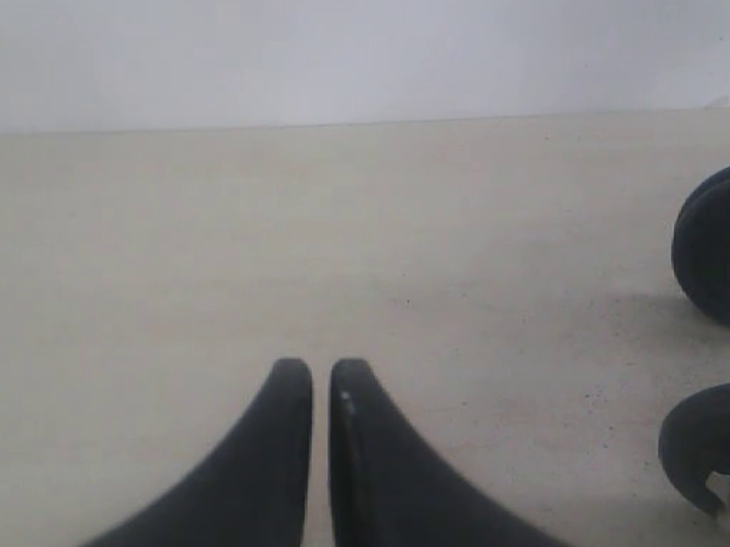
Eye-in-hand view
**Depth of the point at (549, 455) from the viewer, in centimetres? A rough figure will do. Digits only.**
35

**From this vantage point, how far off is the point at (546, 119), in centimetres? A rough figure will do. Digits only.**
67

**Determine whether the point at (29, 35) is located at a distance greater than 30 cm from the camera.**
yep

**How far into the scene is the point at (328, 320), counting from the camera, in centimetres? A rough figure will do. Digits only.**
43

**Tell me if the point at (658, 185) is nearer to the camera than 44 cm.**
nope

